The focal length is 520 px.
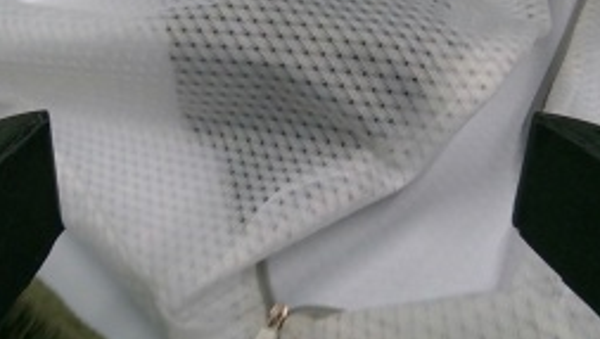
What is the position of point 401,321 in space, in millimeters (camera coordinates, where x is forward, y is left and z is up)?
(211, -39, -59)

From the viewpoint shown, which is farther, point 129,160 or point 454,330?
point 129,160

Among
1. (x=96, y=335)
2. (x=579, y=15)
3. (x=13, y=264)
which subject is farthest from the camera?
(x=579, y=15)

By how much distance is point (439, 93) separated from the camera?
0.23 meters

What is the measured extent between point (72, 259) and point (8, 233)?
165mm

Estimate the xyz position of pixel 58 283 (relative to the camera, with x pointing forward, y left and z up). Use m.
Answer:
(0.221, 0.107, -0.050)

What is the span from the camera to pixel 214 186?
0.25 metres

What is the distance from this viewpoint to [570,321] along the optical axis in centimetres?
19.8

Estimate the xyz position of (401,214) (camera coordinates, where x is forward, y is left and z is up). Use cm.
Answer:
(23.8, -4.5, -2.0)

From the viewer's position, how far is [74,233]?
234mm

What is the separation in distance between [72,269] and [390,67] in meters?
0.17

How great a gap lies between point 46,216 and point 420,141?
0.18 meters

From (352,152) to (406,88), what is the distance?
0.123 feet

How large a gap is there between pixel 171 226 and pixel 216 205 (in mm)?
23

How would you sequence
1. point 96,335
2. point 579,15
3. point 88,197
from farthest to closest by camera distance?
point 579,15
point 88,197
point 96,335

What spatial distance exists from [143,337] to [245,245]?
0.06m

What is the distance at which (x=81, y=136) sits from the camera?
27.3cm

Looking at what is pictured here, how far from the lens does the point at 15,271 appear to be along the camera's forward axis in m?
0.08

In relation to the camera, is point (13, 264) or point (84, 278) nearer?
point (13, 264)

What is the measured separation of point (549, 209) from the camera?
0.302 ft

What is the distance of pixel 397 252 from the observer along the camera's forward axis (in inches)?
9.00

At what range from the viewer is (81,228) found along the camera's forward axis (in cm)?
23.5
